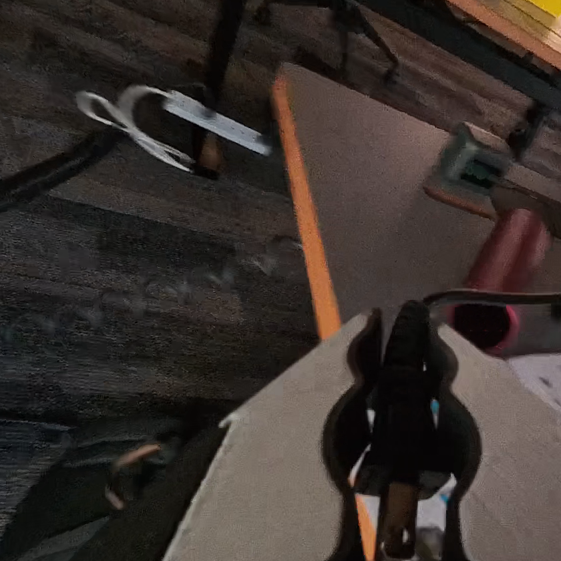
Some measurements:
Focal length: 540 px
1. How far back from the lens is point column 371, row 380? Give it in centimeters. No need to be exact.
12
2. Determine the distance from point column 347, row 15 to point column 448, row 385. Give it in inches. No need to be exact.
109
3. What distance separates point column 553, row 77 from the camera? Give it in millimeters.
1546
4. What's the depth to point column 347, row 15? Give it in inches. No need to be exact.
102
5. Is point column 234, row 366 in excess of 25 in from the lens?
Yep
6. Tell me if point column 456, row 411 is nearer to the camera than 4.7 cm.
Nope
